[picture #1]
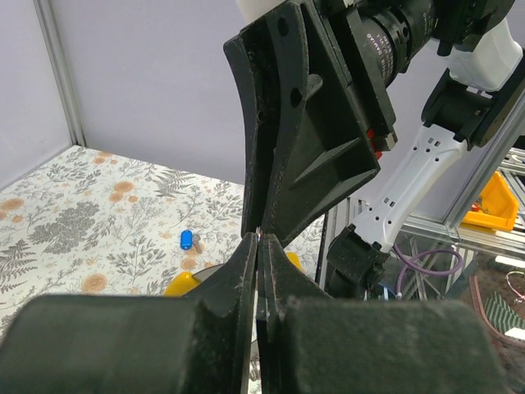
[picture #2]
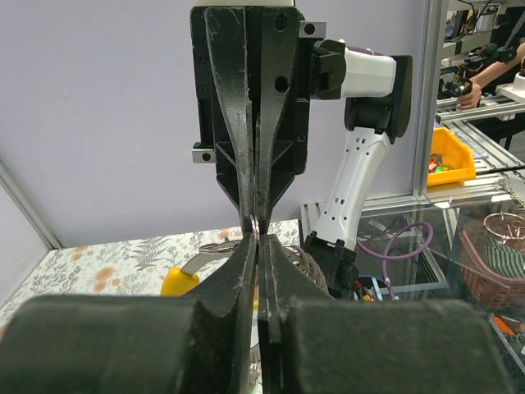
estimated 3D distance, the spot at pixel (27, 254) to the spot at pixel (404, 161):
100.7 cm
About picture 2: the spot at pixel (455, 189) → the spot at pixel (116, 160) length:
84.9 cm
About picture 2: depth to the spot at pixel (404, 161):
76.4 cm
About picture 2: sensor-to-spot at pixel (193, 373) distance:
3.6 cm
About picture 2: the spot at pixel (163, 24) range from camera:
61.9 cm
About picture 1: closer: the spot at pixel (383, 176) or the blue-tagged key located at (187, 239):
the blue-tagged key located at (187, 239)
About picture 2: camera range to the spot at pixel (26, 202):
84.4 cm
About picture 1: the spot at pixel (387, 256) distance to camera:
47.7 cm
